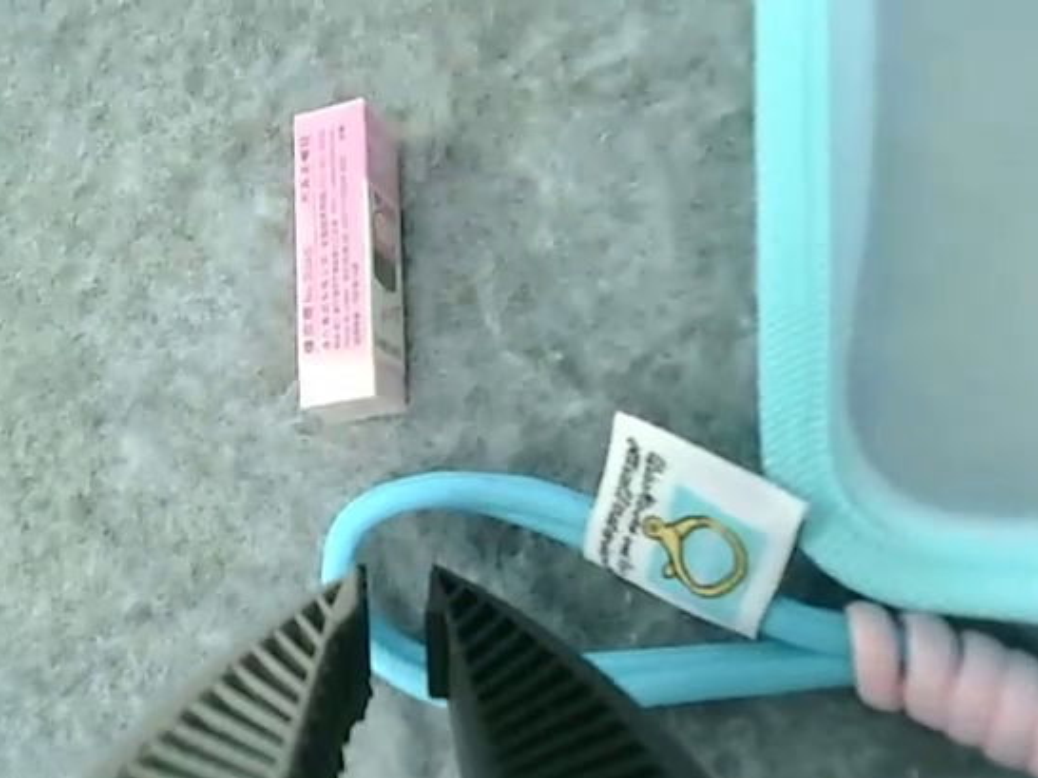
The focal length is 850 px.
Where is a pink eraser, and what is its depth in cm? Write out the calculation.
Pixel: (346, 286)
Edge pixels: (344, 104), (354, 419)
Apparent size = √((354 − 344)² + (419 − 104)²) = 315 px
True size ≈ 5.7 cm
Depth = focal length × true size / apparent size = 850 × 5.7 / 315 = 15.4 cm
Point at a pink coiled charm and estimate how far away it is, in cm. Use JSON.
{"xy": [961, 670], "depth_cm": 11.0}
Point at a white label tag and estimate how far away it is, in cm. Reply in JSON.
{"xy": [694, 543], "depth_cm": 12.3}
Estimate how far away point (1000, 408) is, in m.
0.124
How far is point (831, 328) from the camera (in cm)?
12.1
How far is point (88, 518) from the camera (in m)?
0.180
